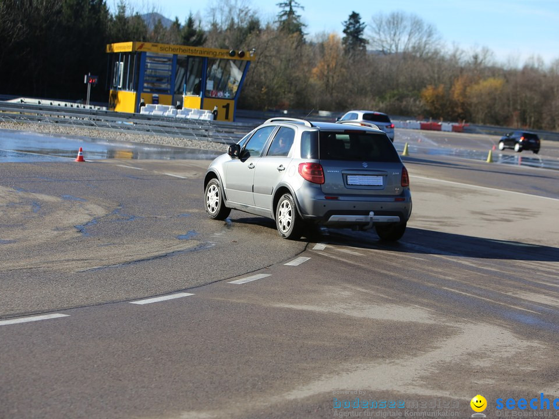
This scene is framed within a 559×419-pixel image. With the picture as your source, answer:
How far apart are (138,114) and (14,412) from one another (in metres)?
28.5

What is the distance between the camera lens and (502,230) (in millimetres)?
13080

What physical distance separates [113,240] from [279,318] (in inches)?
157

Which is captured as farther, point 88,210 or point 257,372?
point 88,210

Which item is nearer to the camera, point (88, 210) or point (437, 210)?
point (88, 210)

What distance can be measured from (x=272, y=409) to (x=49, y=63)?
62052 mm

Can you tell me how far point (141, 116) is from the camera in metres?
32.0

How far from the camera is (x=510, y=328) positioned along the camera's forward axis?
653 cm

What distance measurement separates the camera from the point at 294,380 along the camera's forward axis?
192 inches

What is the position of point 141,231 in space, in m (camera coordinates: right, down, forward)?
(-1.95, 0.32, 10.48)

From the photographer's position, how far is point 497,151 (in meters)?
48.6

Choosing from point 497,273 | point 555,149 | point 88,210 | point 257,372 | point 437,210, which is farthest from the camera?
point 555,149

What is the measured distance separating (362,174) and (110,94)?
3672 centimetres

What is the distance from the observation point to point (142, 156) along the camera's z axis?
2307 cm

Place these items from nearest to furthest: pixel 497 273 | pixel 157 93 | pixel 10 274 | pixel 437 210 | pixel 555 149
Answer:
pixel 10 274
pixel 497 273
pixel 437 210
pixel 157 93
pixel 555 149

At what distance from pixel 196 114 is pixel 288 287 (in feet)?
94.4

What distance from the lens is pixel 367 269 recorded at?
29.2 feet

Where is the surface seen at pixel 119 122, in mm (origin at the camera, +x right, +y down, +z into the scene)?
(-6961, -3778, 32176)

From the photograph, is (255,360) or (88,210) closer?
(255,360)

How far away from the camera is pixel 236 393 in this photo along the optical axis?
180 inches

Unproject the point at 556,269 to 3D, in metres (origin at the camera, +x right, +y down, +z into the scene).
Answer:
(3.63, 0.79, 9.64)

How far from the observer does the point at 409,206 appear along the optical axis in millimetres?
10721

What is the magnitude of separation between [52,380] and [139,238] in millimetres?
5379
